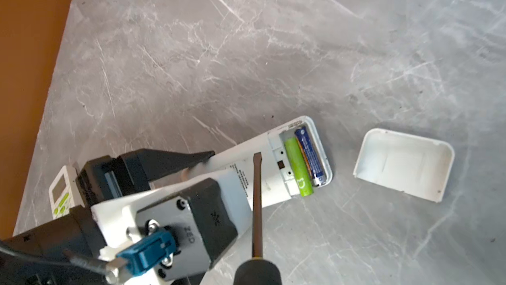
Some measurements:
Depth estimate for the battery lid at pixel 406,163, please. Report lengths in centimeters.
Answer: 18.5 cm from the camera.
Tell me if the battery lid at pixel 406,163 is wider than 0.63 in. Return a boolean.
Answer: True
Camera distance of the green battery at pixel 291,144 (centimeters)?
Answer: I'd say 20.8 cm.
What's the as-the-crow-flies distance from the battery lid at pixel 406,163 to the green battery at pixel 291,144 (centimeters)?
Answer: The distance is about 8.1 cm.
